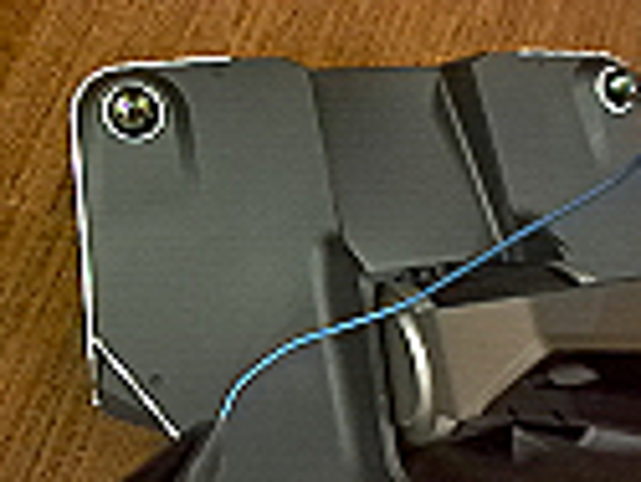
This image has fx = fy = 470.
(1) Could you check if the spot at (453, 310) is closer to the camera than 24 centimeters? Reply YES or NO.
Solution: NO.
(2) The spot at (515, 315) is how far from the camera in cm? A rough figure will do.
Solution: 28
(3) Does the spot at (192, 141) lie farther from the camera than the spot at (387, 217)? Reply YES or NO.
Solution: NO.
